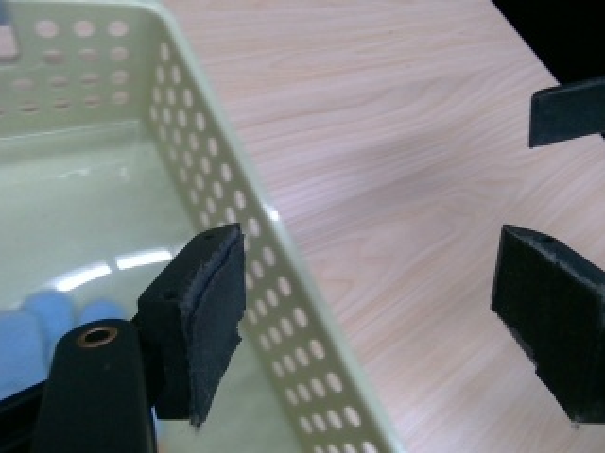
Where along the depth axis is the basket wall at pixel (218, 161), counting from the camera, in cm?
approximately 20.1 centimetres
Where along the depth axis is the surface at (301, 397), counting from the camera, in cm?
approximately 19.9 centimetres
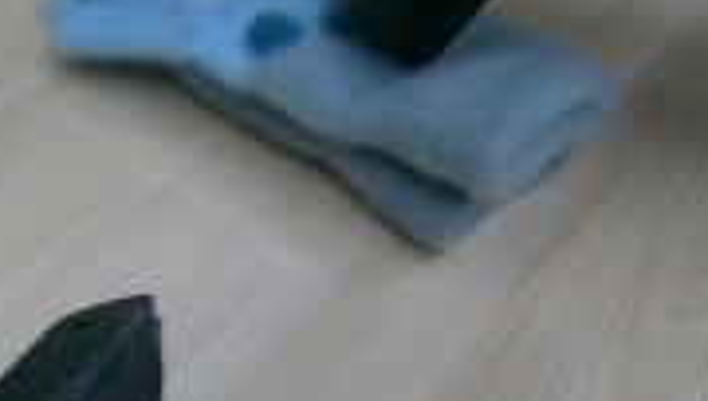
Where along the depth axis is the glove at pixel (359, 96), counting from the camera, in cm?
approximately 19.2 centimetres
Where along the depth axis is the surface at (265, 115), counting from the camera, in cm?
approximately 20.6 centimetres
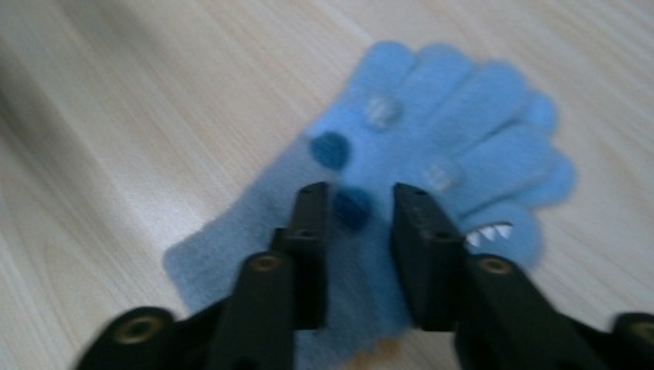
Where along the depth axis is the glove at pixel (431, 145), counting from the camera, in cm?
approximately 9.3 centimetres
Where along the depth axis is the surface at (378, 256), counting from the camera, in cm?
approximately 8.7 centimetres
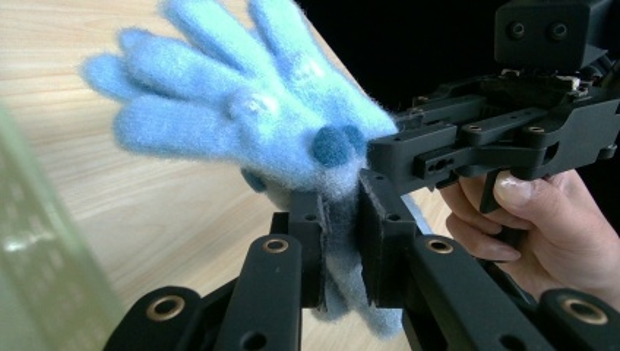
Where along the depth axis is the plush at pixel (242, 110), counting from the camera, in cm?
approximately 9.2 centimetres
Where along the depth axis is the surface at (462, 217), counting from the camera, in cm?
approximately 19.6 centimetres
